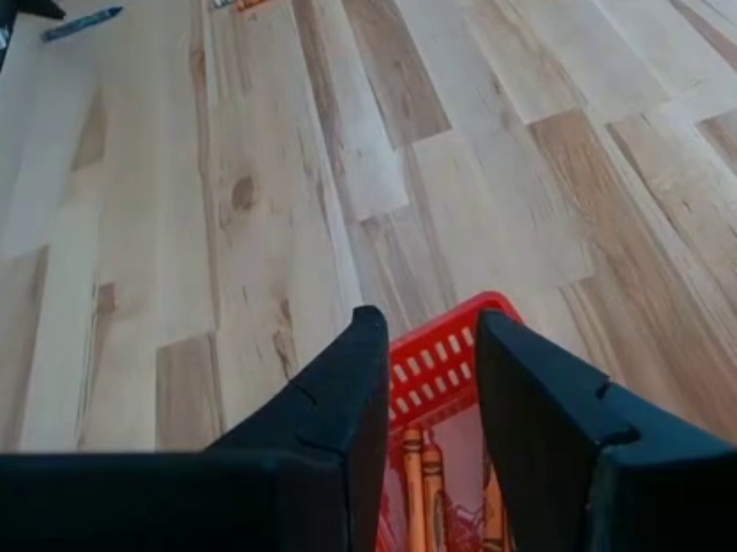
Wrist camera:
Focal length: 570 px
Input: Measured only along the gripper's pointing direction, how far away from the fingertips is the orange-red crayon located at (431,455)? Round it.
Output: 5 inches.
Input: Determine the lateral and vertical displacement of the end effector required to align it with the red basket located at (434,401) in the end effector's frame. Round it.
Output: 1 inch right, 5 inches down.
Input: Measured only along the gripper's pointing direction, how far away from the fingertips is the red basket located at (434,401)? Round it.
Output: 5 inches.
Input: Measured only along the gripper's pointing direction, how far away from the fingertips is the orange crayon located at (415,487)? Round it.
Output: 4 inches.
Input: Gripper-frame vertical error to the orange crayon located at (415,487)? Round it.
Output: 6 inches down.
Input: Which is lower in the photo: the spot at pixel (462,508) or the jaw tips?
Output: In the photo, the spot at pixel (462,508) appears lower than the jaw tips.
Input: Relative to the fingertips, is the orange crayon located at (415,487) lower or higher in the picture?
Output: The orange crayon located at (415,487) is lower in the picture.
